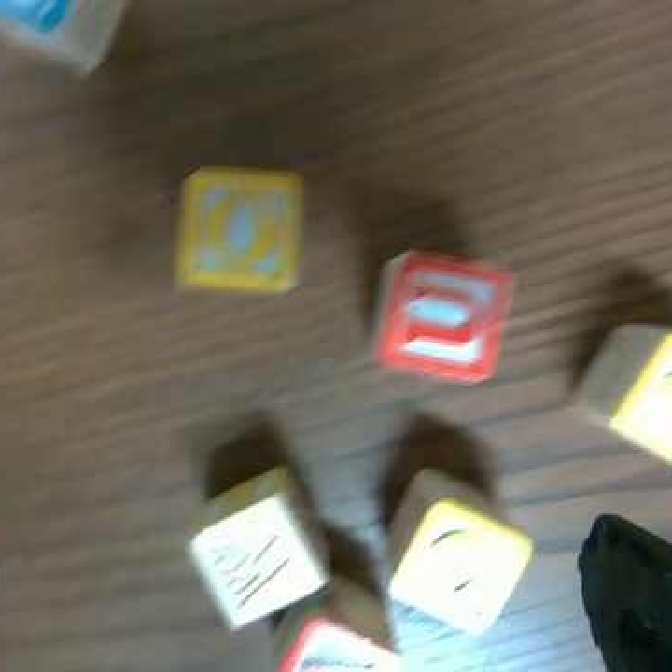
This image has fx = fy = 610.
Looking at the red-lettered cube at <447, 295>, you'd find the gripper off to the left in this shot.
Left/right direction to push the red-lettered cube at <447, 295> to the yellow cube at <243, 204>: left.
